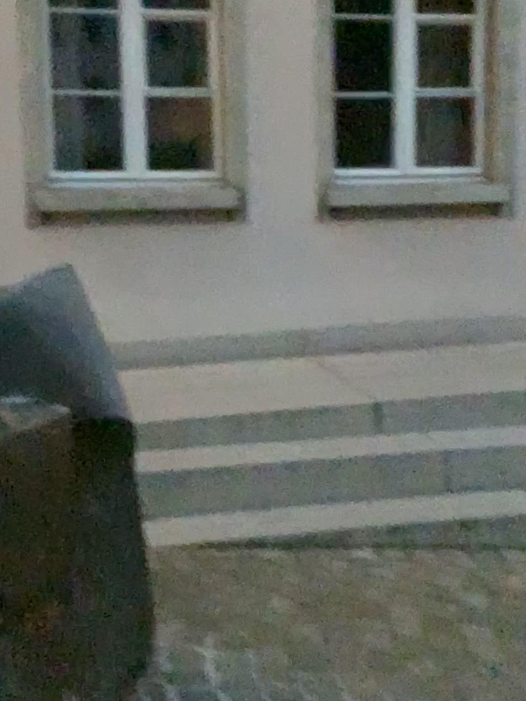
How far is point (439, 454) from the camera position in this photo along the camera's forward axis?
4.14 m

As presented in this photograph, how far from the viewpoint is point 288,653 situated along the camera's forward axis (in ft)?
9.26

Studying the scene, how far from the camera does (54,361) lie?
2.08 metres

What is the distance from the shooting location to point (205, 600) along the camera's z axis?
122 inches

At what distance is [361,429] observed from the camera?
421cm

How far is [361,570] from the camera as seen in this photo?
3404 millimetres

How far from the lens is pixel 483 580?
3.40 m

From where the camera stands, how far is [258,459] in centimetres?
393

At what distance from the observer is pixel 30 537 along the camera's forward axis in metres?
1.95

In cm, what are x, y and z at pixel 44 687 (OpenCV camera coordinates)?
(-44, 67, 214)
